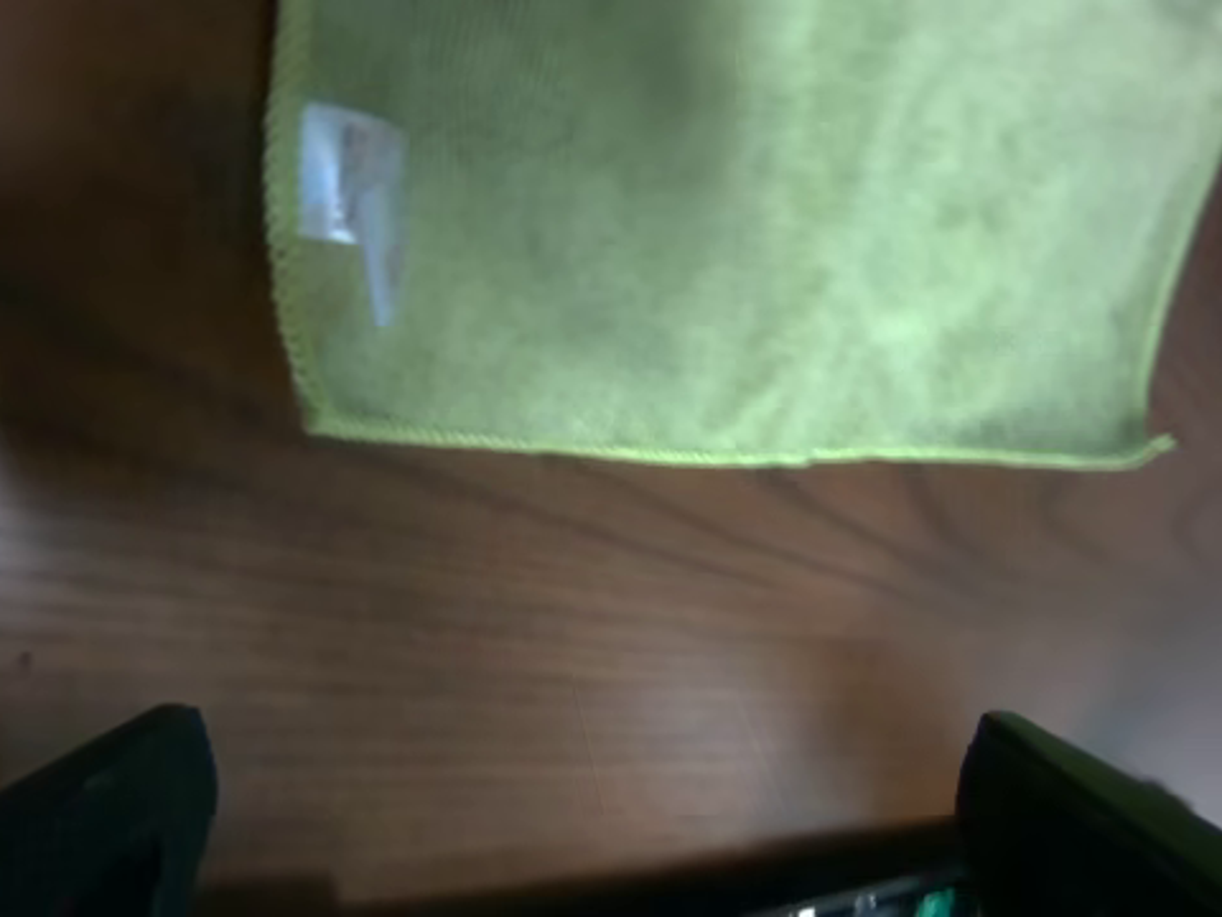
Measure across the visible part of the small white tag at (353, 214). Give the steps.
Real size ~ 1.7 cm
Edges: (300, 212), (399, 217)
Apparent size = sqrt((399 - 300)**2 + (217 - 212)**2) = 99 px
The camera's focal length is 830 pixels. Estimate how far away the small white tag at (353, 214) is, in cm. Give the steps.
Depth = focal length * real size / apparent size = 830 * 1.7 / 99 = 14.3 cm
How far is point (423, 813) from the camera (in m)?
0.207
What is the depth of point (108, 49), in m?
0.117
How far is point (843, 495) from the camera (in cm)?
25.0
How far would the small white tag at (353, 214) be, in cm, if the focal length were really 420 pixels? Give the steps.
Depth = focal length * real size / apparent size = 420 * 1.7 / 99 = 7.2 cm
